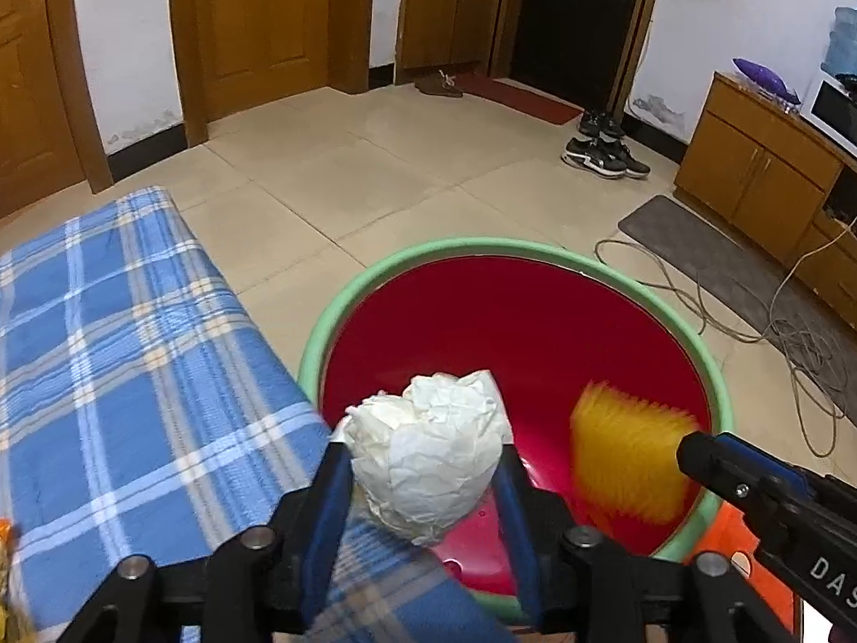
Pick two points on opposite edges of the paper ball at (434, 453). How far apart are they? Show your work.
Physical size ≈ 4.3 cm
Opposite edges: (362, 490), (507, 418)
Size in pixels = sqrt((507 - 362)^2 + (490 - 418)^2) = 162 px
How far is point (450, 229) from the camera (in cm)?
120.8
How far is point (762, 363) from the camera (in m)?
0.984
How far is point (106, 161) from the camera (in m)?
1.218
